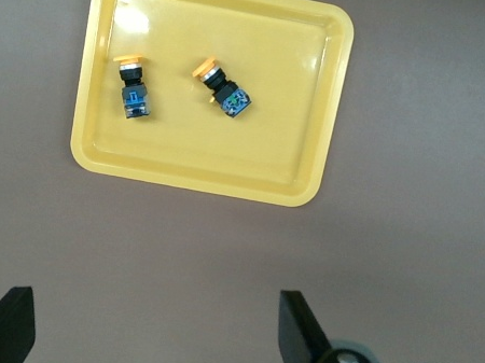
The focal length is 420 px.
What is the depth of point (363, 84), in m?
0.56
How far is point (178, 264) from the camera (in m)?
0.59
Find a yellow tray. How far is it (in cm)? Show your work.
Position in the image: (282, 45)
Edge pixels: (82, 63), (336, 109)
Size in the image = sqrt((336 - 82)^2 + (109 - 63)^2) = 258 px
Physical size ≈ 33.2 cm
Depth = focal length * physical size / size in the image = 420 * 33.2 / 258 = 54.0 cm
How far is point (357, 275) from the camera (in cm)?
59.7
